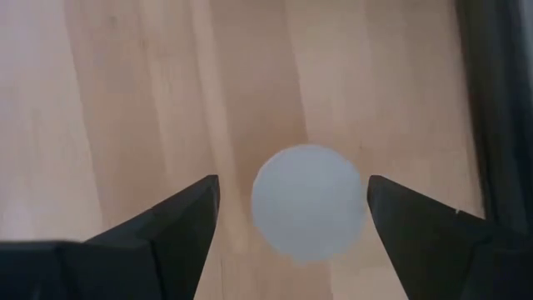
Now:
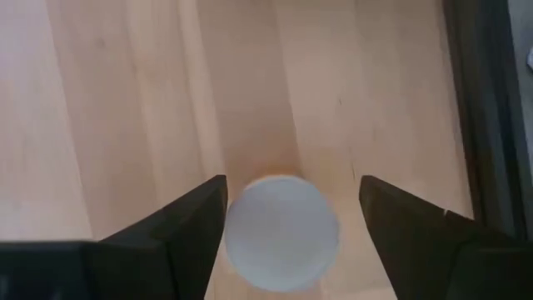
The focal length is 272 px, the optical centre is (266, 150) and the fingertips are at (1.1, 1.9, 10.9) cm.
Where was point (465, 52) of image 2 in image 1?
[477, 50]
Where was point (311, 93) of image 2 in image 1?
[319, 82]
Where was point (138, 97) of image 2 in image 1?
[148, 79]
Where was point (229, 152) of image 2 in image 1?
[237, 138]
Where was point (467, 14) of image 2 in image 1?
[479, 12]
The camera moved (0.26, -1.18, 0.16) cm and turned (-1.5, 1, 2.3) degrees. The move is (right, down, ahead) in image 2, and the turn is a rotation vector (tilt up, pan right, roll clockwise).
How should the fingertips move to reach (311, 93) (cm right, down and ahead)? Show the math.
Match in image 1: (319, 82)
Lens distortion: small
With the camera's turn undone = (319, 82) rotated by (1.5, -1, -2.3) degrees = (312, 73)
Disparity in y = 73 − 93 = -20 px
Pixels from centre = 73 − 150 = -77 px
Depth = (focal length × move down − pixels from centre × move ahead) ÷ disparity = (272 × (-1.18) − (-77) × 0.16) ÷ (-20) = (-320.96 − (-12.32)) ÷ (-20) = -308.64 ÷ (-20) = 15.4 cm
Right of the camera = (x − centre x) × depth ÷ focal length = (311 − 266) × 15.4 ÷ 272 = 2.5 cm
Down from the camera = (y − centre y) × depth ÷ focal length = (93 − 150) × 15.4 ÷ 272 = -3.2 cm
Offset = (right, down, depth) − fingertips = (2.5, -3.2, 15.4) − (1.1, 1.9, 10.9) = (1.4, -5.1, 4.5) cm
Between the fingers? no
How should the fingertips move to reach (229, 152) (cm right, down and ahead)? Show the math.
Match in image 1: (237, 138)
Lens distortion: small
With the camera's turn undone = (237, 138) rotated by (1.5, -1, -2.3) degrees = (232, 132)
Disparity in y = 132 − 152 = -20 px
Pixels from centre = 132 − 150 = -18 px
Depth = (focal length × move down − pixels from centre × move ahead) ÷ disparity = (272 × (-1.18) − (-18) × 0.16) ÷ (-20) = (-320.96 − (-2.88)) ÷ (-20) = -318.08 ÷ (-20) = 15.9 cm
Right of the camera = (x − centre x) × depth ÷ focal length = (229 − 266) × 15.9 ÷ 272 = -2.2 cm
Down from the camera = (y − centre y) × depth ÷ focal length = (152 − 150) × 15.9 ÷ 272 = 0.1 cm
Offset = (right, down, depth) − fingertips = (-2.2, 0.1, 15.9) − (1.1, 1.9, 10.9) = (-3.3, -1.8, 5.0) cm
Between the fingers? no
